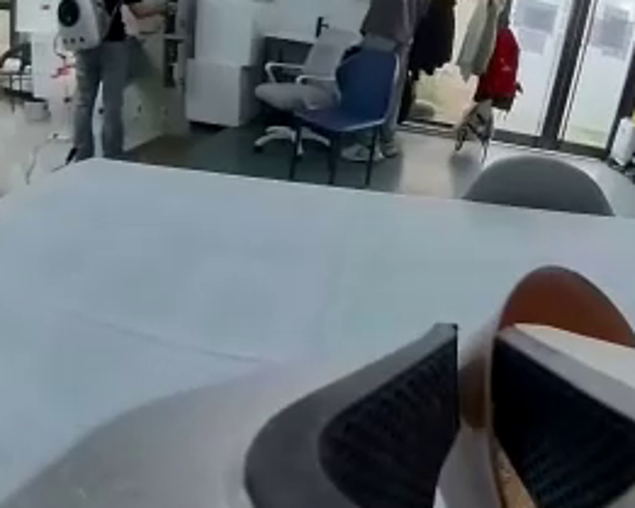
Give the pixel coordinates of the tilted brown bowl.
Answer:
(558, 295)

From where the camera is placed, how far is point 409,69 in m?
2.681

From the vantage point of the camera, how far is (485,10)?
2.175m

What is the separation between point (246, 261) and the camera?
40.8 centimetres

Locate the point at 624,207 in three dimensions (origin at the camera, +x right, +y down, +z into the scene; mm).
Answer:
(2246, -224, 2103)

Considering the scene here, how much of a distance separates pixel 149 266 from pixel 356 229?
0.752 feet

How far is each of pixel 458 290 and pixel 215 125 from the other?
317.8cm

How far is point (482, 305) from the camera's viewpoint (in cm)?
34.5

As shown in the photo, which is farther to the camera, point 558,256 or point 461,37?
point 461,37

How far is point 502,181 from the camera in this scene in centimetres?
53.7

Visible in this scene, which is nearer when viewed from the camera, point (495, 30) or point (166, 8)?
point (495, 30)

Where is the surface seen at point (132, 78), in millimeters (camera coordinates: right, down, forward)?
(-1723, -1391, 3121)

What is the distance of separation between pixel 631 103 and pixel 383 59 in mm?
2854

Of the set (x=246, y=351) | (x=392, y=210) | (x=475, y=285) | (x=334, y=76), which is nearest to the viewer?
(x=246, y=351)

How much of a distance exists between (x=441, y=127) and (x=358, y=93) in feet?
5.078

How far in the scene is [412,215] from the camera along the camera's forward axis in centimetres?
49.5

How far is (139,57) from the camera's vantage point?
299.9 cm

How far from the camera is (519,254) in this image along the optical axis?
1.355 ft
